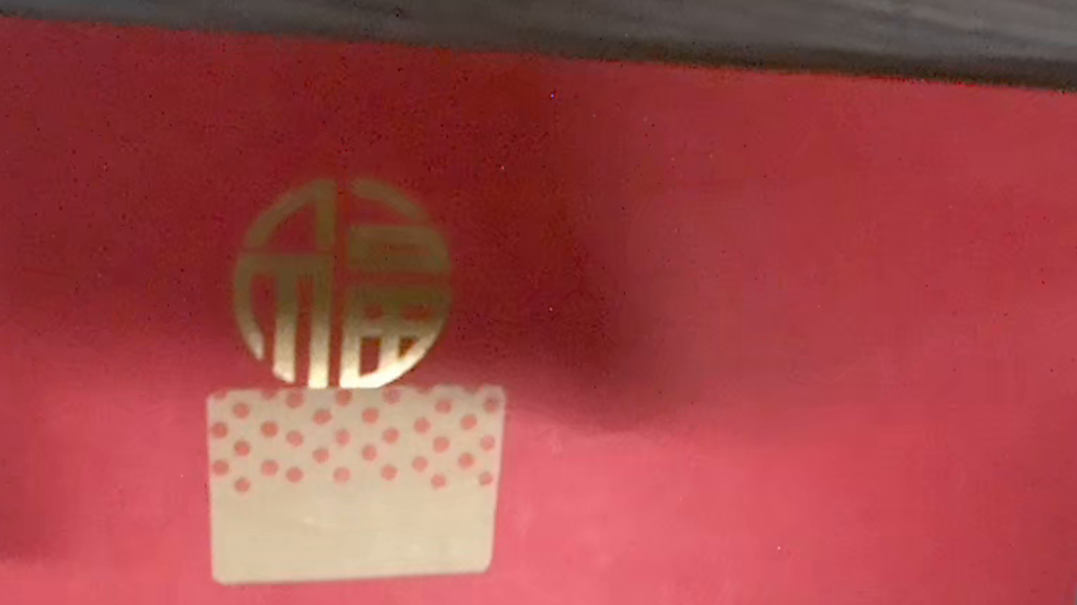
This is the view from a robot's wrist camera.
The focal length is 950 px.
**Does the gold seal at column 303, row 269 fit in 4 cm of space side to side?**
yes

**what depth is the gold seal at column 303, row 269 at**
The camera sees the gold seal at column 303, row 269 at a depth of 0.107 m.

